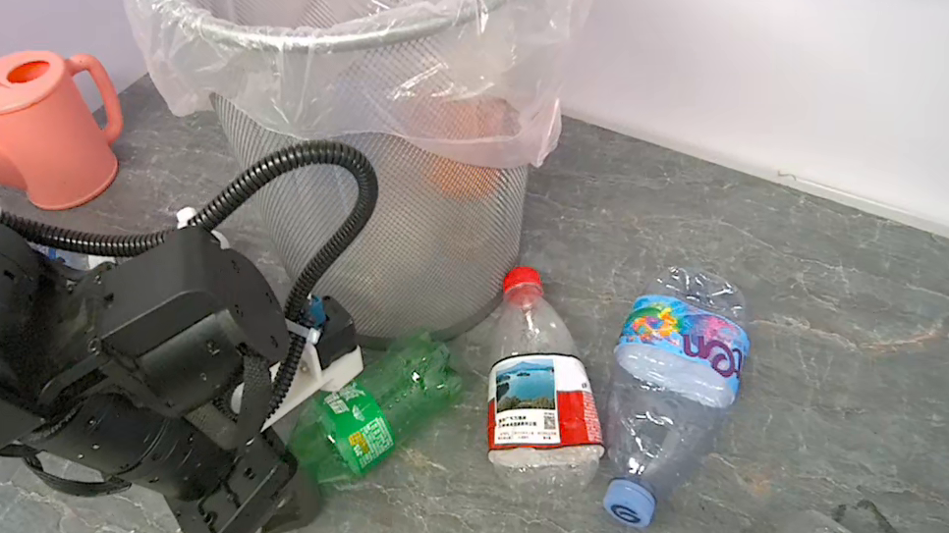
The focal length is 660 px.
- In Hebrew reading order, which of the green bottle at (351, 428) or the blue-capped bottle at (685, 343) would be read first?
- The blue-capped bottle
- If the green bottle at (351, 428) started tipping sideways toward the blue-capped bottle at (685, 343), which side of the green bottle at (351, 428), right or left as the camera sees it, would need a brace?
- Right
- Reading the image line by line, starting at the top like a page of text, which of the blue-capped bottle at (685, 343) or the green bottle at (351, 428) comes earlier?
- The blue-capped bottle
